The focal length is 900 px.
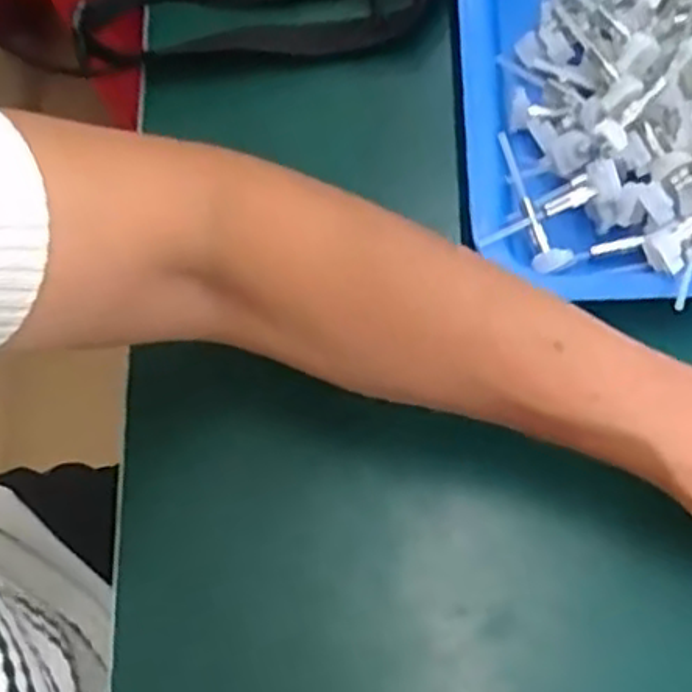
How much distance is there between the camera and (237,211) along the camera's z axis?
31.7 centimetres

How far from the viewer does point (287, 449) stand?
396 mm

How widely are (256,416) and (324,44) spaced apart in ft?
0.652

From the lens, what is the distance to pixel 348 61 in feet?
1.579

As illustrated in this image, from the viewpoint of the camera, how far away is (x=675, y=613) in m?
0.345

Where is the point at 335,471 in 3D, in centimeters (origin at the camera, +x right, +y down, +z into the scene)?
(-0.4, 5.6, 39.2)

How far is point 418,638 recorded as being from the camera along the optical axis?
36.5 cm

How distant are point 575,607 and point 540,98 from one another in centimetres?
24.1

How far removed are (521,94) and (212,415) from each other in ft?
0.682

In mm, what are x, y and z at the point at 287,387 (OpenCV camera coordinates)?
(-24, 20, 396)

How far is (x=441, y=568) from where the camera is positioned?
0.372 m

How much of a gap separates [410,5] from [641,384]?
25.1 cm

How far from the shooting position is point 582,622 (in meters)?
0.352

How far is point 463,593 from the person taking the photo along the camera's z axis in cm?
36.6

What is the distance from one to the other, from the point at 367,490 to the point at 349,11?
0.250 meters

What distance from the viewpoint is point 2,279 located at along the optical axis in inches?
10.56

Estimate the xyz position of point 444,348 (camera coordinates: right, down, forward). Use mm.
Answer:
(35, 2, 318)
